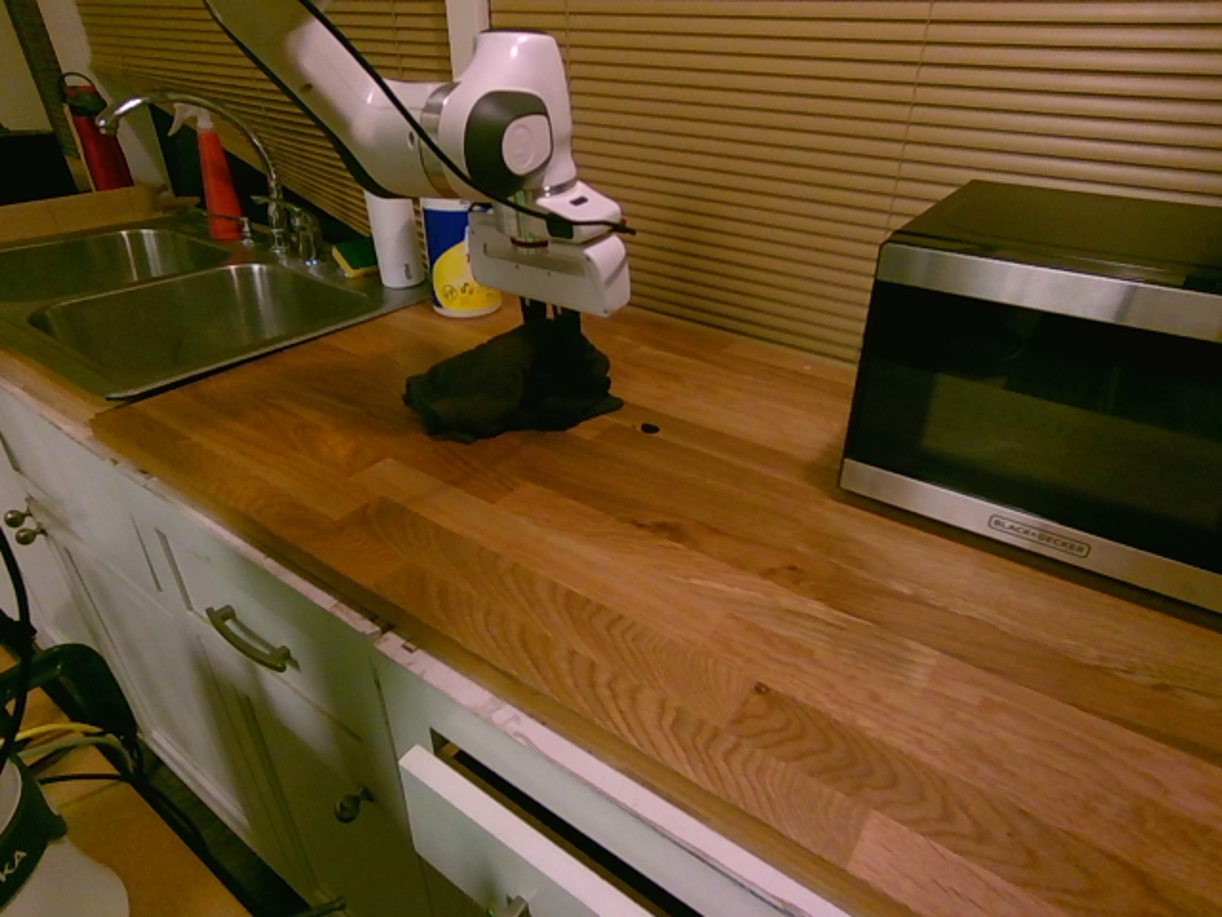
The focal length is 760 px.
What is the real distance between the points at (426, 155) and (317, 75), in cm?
9.5
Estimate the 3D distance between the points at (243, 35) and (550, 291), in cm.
34.6
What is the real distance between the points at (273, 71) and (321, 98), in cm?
4.0
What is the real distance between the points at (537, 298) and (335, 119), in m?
0.26
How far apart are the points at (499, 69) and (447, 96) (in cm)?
5.2
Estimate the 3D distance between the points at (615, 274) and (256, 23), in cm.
35.3
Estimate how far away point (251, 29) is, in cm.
48.6
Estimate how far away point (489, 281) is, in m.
0.83
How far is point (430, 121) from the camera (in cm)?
60.6
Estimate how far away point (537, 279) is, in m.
0.78
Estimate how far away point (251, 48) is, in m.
0.53
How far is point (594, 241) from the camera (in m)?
0.71
